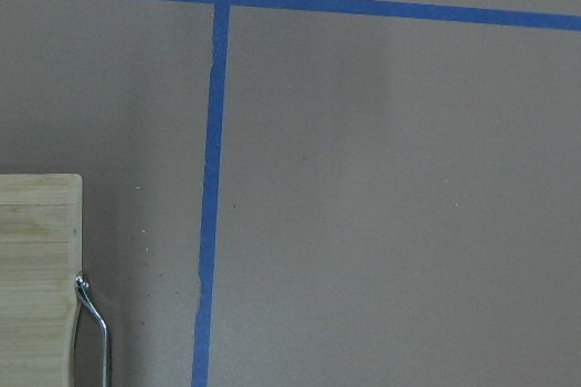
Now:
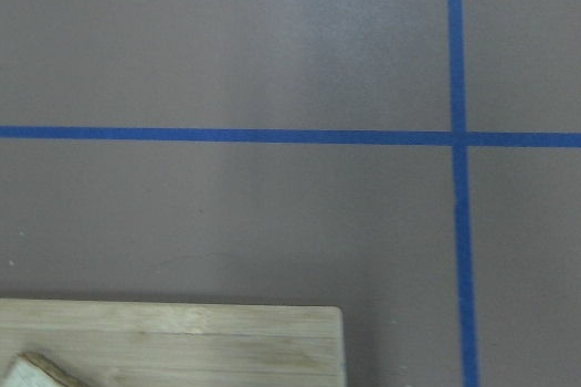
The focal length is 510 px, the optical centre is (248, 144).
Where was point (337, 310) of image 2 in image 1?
[74, 176]
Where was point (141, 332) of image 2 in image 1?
out of view
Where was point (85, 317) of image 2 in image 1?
out of view
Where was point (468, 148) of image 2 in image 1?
[230, 7]
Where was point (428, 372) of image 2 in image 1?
[169, 235]
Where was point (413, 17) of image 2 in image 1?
out of view
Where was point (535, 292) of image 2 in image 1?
[278, 157]
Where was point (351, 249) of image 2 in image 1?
[97, 112]
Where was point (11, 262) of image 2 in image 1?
out of view
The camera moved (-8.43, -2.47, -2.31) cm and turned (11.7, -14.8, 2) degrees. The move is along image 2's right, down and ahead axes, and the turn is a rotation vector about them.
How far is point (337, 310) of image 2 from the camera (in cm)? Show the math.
In image 1: (74, 176)
Lens distortion: small
With the camera's turn undone = (74, 176) rotated by (-11.7, 14.8, -2) degrees = (212, 283)
Parallax in x = 212 − 337 = -125 px
Pixels from centre = 212 − 248 = -36 px
Depth = (focal length × move right − pixels from centre × move ahead) ÷ parallax = (510 × (-8.43) − (-36) × (-2.31)) ÷ (-125) = (-4299.3 − 83.16) ÷ (-125) = -4382.46 ÷ (-125) = 35.1 cm
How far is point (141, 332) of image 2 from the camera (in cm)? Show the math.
In image 1: out of view, so can't triangulate
Estimated depth ≈ 36.6 cm
